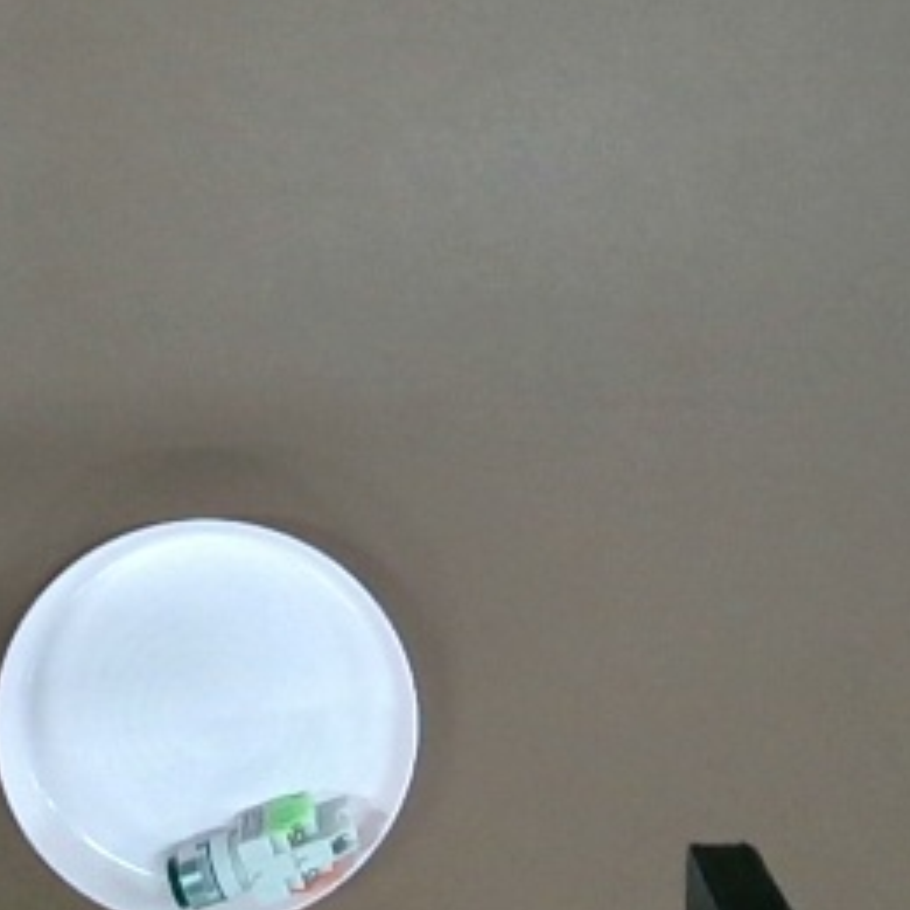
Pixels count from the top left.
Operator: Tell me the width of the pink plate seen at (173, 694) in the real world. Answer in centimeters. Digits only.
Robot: 18.2
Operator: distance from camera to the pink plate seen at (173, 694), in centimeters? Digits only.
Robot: 60.0
